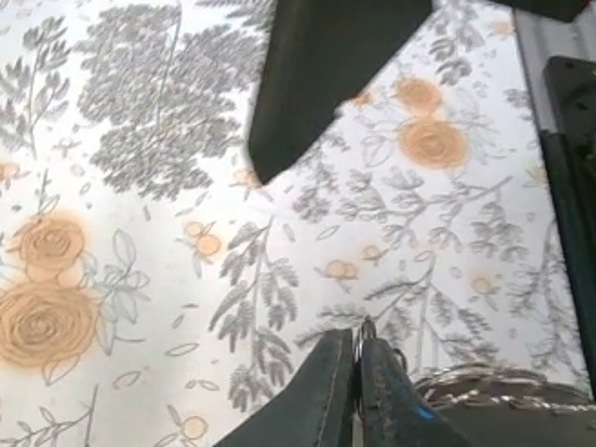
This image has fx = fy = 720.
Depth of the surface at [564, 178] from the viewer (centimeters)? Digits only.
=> 38.6
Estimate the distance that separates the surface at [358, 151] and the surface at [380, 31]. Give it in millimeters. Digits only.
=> 214
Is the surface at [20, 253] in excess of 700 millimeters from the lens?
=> no
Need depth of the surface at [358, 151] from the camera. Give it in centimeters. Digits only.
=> 38.2
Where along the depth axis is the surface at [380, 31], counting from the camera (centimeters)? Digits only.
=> 16.9
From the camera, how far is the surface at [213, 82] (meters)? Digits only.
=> 0.404
